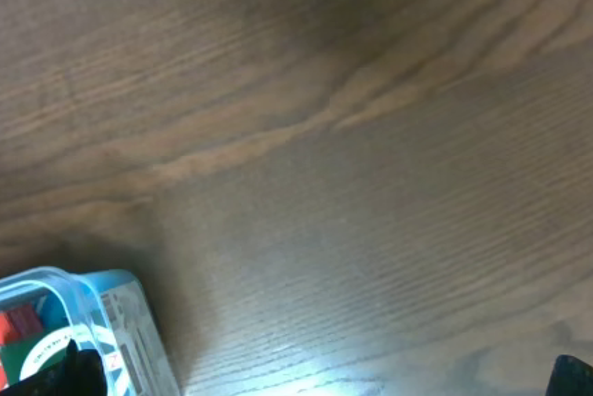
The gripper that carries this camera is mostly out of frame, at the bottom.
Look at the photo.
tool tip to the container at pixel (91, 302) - 8.1 inches.
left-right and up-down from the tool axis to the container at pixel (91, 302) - Left by 5.2 inches / down by 2.9 inches.
